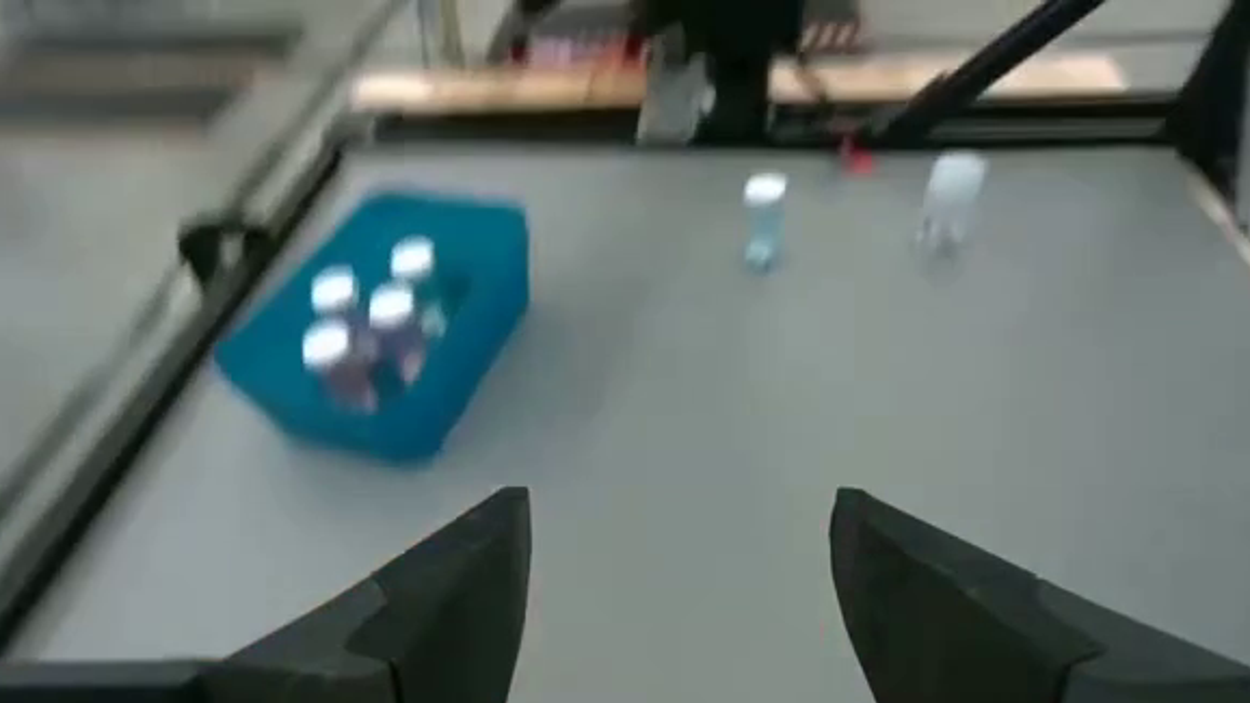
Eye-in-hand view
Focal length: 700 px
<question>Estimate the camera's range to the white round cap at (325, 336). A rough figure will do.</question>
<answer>16 inches</answer>
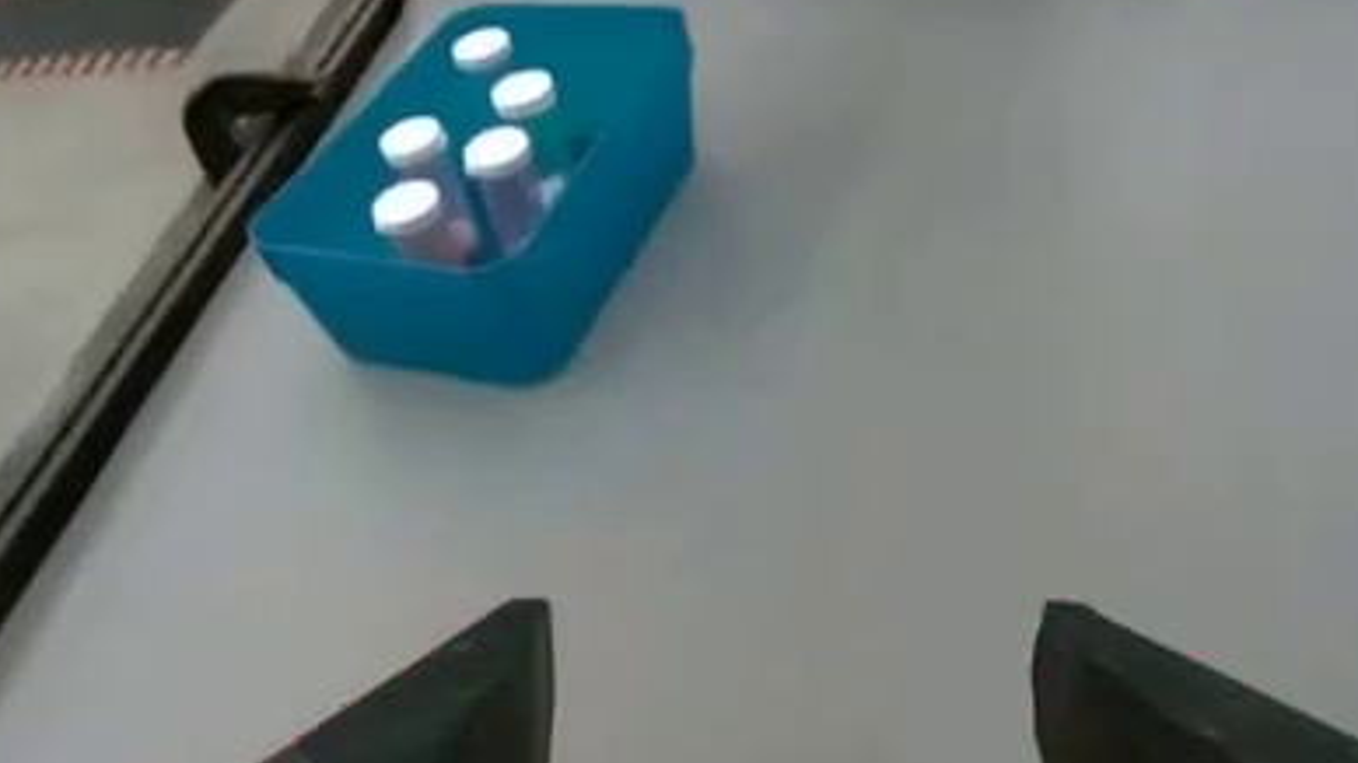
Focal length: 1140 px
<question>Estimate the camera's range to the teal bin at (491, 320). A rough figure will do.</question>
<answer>17 inches</answer>
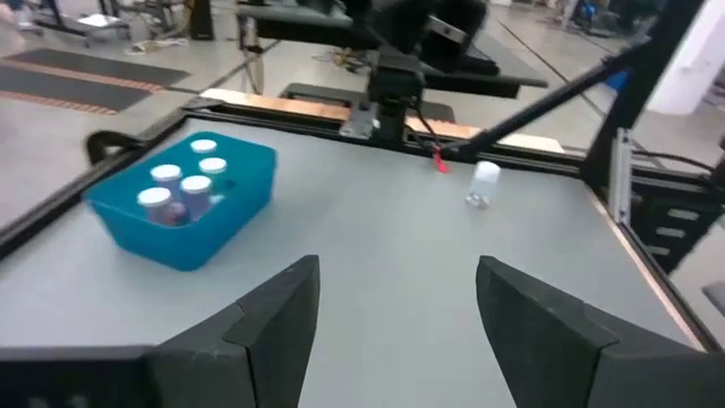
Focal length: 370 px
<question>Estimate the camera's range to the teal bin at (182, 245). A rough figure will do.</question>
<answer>15 inches</answer>
